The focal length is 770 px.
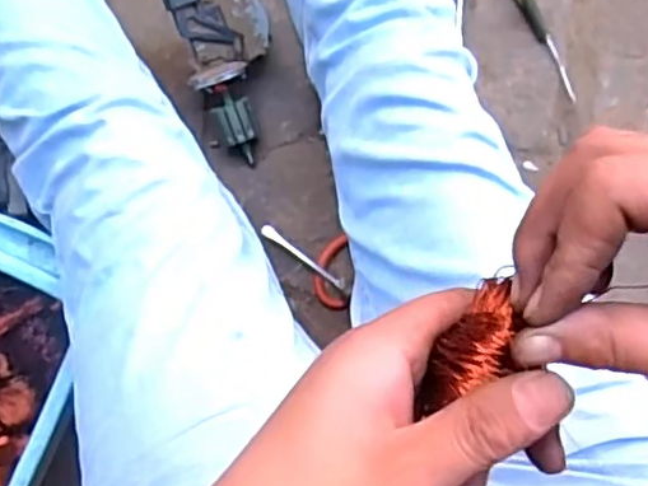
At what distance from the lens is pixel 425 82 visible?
0.530m

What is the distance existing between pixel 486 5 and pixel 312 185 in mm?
248

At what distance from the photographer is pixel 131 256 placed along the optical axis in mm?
522

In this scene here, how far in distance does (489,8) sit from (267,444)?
62.8 cm

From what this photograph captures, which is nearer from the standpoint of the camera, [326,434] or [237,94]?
[326,434]

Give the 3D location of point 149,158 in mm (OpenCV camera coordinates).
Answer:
(-122, -59, 546)

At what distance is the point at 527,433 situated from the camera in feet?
0.715

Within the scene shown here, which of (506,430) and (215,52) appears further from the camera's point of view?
(215,52)

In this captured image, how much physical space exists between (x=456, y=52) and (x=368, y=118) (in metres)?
0.095

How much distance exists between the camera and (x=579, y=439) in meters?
0.435

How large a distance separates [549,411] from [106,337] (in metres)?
0.357

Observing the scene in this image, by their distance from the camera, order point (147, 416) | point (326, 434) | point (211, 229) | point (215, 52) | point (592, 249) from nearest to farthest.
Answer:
point (592, 249), point (326, 434), point (147, 416), point (211, 229), point (215, 52)

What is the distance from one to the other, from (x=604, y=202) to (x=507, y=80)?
1.946ft

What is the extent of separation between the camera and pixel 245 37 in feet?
2.338

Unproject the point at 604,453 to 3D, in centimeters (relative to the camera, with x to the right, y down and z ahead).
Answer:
(16.3, 12.2, 43.6)

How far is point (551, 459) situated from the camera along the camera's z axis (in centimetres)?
25.4

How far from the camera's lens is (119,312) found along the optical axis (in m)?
0.508

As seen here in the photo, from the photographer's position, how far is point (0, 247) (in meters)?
0.628

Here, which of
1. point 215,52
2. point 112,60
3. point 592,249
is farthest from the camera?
point 215,52

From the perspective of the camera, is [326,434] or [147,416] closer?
[326,434]

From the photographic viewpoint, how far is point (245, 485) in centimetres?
23.6

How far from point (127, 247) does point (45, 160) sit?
0.365 feet

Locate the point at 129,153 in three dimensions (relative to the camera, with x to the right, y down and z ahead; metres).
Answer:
(-0.136, -0.062, 0.545)
